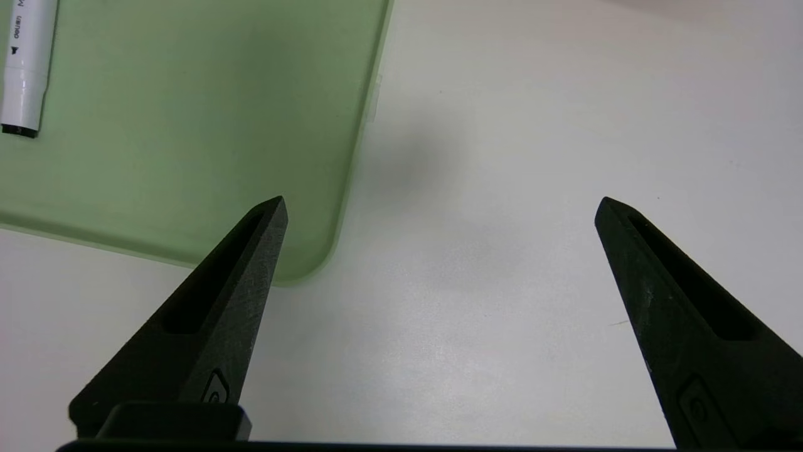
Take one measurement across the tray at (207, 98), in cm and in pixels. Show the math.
Actual span ≈ 18.4 cm
Opposite edges: (49, 86), (356, 147)
Apparent span = √((356 − 49)² + (147 − 86)²) = 313 px
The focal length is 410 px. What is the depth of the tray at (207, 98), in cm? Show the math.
Distance from the camera = focal length × actual span ÷ apparent span = 410 × 18.4 ÷ 313 = 24.1 cm
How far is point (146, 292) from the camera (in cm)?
24.4
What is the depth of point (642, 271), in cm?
9.2
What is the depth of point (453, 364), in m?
0.261
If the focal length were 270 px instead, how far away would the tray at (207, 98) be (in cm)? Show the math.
Distance from the camera = focal length × actual span ÷ apparent span = 270 × 18.4 ÷ 313 = 15.9 cm
